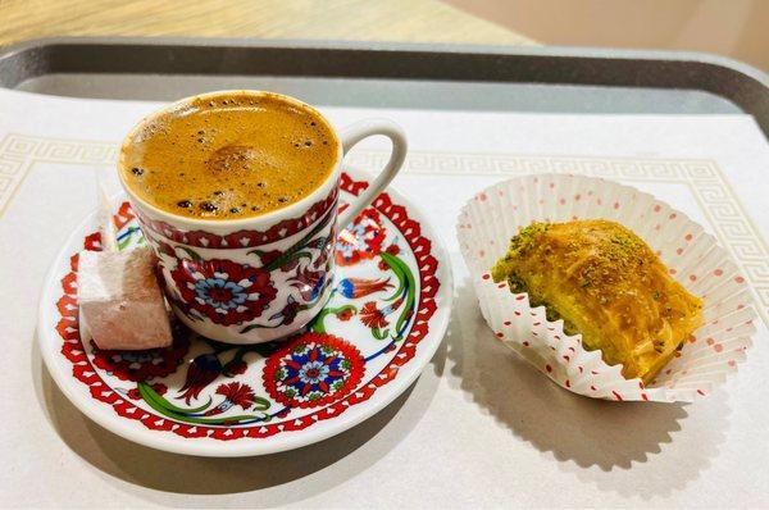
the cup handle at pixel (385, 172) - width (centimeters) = 1.7
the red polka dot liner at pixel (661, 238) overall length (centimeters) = 9.3
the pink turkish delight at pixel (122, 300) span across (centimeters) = 2.2
